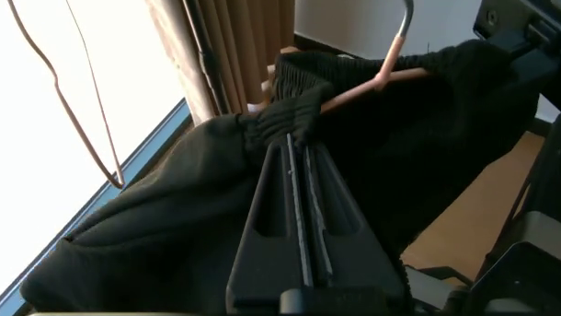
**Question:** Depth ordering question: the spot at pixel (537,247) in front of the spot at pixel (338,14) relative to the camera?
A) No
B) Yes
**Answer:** B) Yes

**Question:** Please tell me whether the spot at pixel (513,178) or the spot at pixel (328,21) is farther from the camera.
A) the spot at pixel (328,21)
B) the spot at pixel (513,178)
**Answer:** A) the spot at pixel (328,21)

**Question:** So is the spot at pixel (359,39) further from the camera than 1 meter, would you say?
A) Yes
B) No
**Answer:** A) Yes

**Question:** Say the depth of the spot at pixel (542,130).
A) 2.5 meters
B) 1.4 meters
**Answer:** B) 1.4 meters

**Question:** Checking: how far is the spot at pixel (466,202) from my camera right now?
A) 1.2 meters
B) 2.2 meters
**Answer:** A) 1.2 meters

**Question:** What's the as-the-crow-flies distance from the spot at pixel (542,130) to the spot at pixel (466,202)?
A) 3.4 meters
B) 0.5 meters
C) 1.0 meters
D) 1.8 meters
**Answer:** B) 0.5 meters

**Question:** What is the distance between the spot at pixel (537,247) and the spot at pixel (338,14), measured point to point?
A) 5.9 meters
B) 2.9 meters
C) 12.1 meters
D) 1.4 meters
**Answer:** D) 1.4 meters

